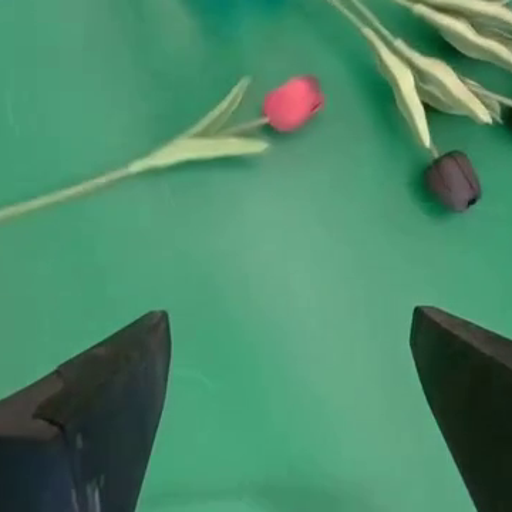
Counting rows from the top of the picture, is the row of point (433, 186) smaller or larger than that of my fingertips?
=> The row number is smaller for point (433, 186).
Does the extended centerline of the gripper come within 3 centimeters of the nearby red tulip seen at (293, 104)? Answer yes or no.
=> no
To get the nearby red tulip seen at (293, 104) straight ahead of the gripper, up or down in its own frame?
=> For pointing at the nearby red tulip seen at (293, 104), the required vertical shift in the tool frame is up.
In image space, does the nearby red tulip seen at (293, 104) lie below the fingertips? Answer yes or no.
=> No.
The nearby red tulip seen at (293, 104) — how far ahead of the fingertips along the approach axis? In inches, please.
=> The nearby red tulip seen at (293, 104) is 10.4 inches ahead.
